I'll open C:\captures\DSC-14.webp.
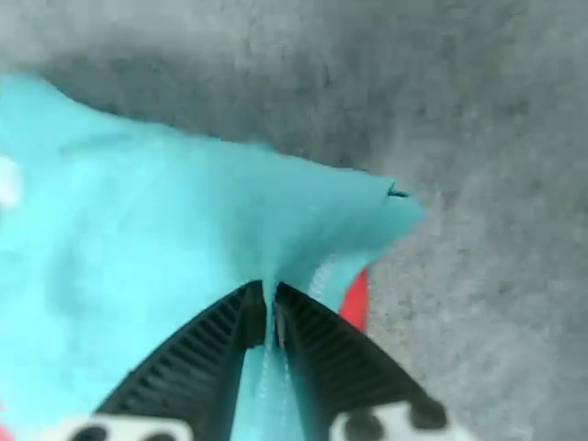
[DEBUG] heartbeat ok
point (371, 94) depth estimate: 18 centimetres
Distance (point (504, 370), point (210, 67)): 20 centimetres
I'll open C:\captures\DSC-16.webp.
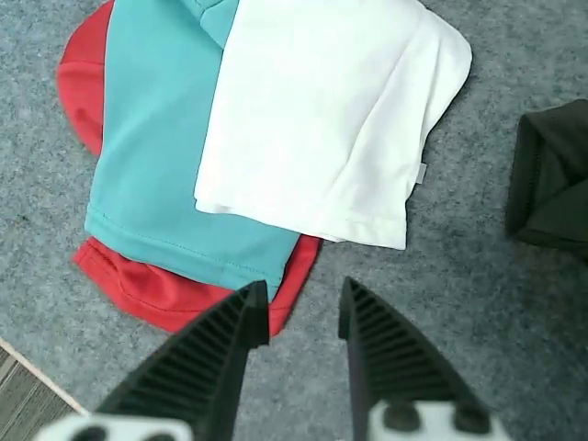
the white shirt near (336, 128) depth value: 23 centimetres
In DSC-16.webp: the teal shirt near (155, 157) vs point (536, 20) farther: point (536, 20)
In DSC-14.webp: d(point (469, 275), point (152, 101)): 17 centimetres
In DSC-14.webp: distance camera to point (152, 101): 19 centimetres
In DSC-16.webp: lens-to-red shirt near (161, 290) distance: 27 centimetres
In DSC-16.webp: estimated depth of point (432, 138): 28 centimetres
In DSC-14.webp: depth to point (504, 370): 20 centimetres
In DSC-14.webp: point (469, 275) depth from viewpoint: 19 centimetres
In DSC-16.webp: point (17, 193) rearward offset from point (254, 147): 8 centimetres
